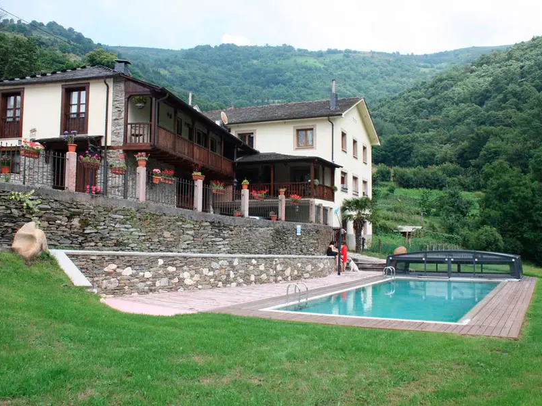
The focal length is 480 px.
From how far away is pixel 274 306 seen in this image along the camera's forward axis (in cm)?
988

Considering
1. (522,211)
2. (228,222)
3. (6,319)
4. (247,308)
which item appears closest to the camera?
(6,319)

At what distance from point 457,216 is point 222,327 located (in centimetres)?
4375

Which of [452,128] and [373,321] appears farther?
[452,128]

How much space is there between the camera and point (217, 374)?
15.1ft

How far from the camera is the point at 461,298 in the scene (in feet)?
47.7

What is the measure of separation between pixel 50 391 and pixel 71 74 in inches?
797

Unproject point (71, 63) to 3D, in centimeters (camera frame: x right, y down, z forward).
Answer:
(-1737, -1212, 4176)

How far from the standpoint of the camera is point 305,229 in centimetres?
2149

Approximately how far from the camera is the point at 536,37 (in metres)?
74.0

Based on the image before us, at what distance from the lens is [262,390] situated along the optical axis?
4.21 meters

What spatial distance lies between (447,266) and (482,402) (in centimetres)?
1836

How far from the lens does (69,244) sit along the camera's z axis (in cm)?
1044

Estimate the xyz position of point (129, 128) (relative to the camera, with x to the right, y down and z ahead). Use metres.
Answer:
(-6.00, -3.14, 20.24)

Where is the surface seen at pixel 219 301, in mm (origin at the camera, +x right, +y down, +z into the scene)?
(-1130, 2180, 10535)

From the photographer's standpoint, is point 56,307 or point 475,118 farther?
point 475,118

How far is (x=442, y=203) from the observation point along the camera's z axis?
4916cm

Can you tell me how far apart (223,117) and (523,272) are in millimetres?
19885

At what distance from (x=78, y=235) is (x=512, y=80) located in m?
68.5

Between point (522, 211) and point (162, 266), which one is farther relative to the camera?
point (522, 211)

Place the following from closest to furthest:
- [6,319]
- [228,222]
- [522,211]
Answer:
[6,319] < [228,222] < [522,211]

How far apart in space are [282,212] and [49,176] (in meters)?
9.24

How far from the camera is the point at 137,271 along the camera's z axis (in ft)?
35.5
